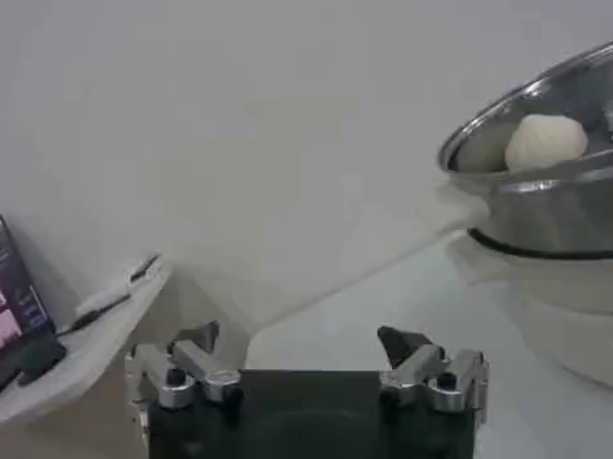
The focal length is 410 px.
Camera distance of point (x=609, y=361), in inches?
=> 13.4 in
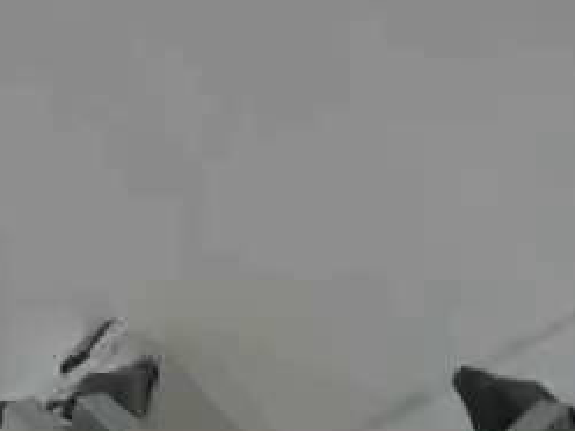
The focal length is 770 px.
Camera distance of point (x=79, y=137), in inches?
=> 29.6 in
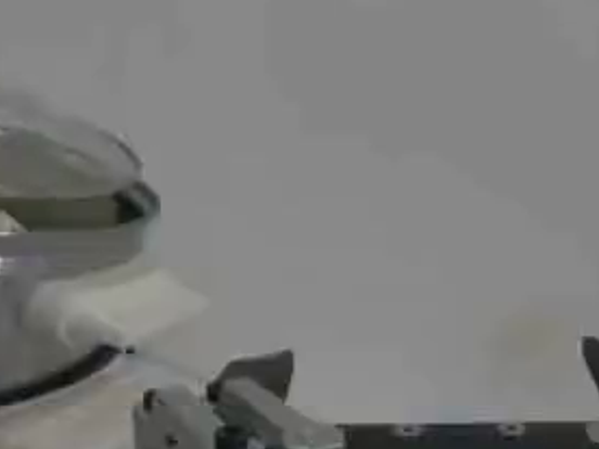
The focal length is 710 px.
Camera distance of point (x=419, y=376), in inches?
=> 26.4 in
